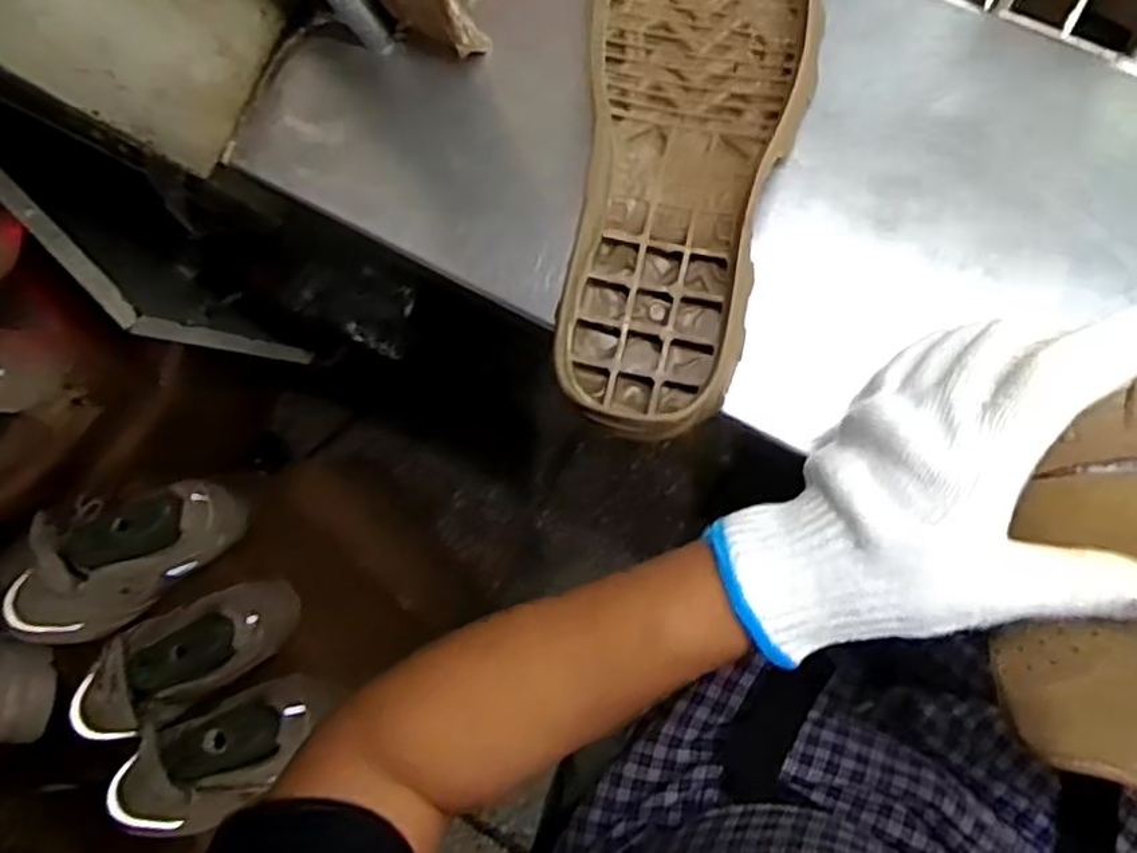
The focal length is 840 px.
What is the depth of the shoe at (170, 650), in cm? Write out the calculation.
Edge pixels: (69, 715), (299, 600)
Physical span parallel to the image plane ≈ 23.6 cm
Span in pixels = sqrt((299 - 69)^2 + (715 - 600)^2) = 257 px
Distance = focal length * physical span / span in pixels = 840 * 23.6 / 257 = 77.1 cm
